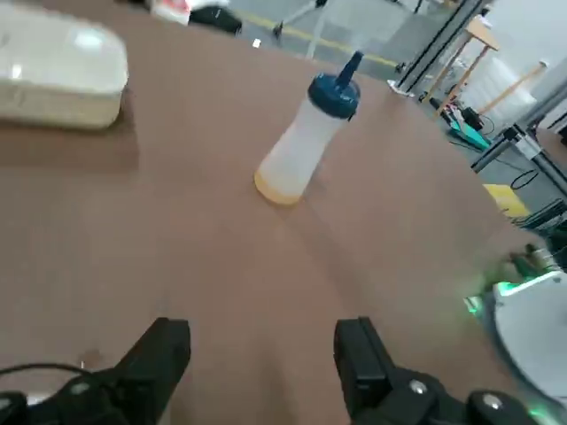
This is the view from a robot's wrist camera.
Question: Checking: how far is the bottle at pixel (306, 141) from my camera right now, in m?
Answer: About 0.379 metres.

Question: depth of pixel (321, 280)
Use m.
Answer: 0.400 metres, roughly.

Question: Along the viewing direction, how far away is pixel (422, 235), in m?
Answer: Pixel (422, 235) sits about 0.543 metres away.

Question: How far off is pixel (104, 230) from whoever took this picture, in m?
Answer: About 0.324 metres.

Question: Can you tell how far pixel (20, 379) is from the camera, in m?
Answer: 0.235 metres.

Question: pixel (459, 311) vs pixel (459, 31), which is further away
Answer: Looks like pixel (459, 31).

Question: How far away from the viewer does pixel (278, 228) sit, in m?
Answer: Roughly 0.421 metres.

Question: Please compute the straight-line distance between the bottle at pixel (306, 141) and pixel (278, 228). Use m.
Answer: About 0.111 metres apart.

